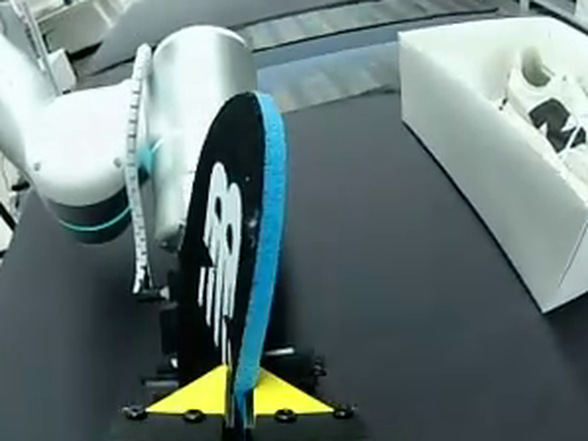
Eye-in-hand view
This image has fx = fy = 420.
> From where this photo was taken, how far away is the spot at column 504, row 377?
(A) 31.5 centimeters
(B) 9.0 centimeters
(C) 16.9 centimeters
A
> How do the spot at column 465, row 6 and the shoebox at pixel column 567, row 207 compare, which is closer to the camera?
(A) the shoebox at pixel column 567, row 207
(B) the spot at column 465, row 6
A
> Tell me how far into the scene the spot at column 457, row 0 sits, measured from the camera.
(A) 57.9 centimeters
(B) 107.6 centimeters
B
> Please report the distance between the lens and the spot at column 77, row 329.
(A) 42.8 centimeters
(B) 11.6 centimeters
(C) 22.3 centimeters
A
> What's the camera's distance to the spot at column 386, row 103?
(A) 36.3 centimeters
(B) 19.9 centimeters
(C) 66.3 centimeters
C
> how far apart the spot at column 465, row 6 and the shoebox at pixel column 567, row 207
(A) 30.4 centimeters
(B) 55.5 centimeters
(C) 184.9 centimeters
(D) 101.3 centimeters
D
